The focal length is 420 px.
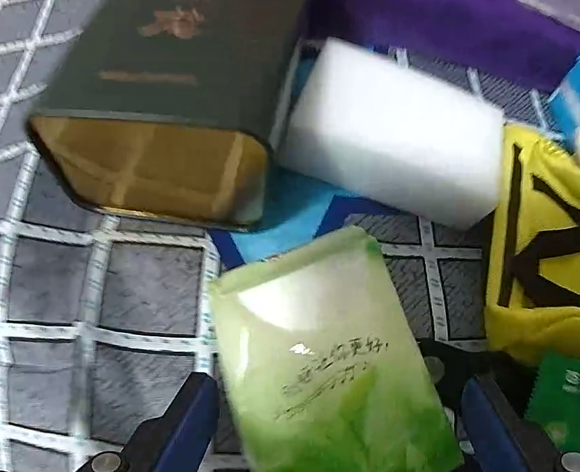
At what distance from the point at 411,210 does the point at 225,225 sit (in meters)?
0.071

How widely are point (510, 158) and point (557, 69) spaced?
9.5 centimetres

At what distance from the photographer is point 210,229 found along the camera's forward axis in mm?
153

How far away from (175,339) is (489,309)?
107 mm

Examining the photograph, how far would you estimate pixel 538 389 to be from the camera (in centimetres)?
11.5

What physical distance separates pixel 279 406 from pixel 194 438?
24mm

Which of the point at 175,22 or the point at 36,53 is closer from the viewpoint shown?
the point at 175,22

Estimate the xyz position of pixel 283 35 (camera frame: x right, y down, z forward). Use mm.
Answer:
(-3, -63, 120)

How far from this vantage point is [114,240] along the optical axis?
147mm

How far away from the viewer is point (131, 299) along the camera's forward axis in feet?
0.450

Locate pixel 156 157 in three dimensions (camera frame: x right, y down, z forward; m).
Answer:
(-0.039, -0.023, 0.116)

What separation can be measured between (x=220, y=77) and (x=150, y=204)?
0.059m

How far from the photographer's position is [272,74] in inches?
4.44

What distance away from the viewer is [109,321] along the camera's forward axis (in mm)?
132

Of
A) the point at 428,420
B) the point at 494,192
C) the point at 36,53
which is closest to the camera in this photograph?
the point at 428,420

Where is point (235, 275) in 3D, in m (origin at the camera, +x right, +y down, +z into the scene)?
(-0.016, 0.011, 0.116)

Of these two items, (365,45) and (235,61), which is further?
(365,45)

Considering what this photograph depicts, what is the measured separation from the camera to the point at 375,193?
152mm

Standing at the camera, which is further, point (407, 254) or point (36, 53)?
point (36, 53)

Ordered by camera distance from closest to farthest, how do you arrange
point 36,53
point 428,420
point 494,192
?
point 428,420 → point 494,192 → point 36,53

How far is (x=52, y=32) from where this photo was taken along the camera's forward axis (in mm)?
187

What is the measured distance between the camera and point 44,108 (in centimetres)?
10.1

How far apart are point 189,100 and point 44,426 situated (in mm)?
113
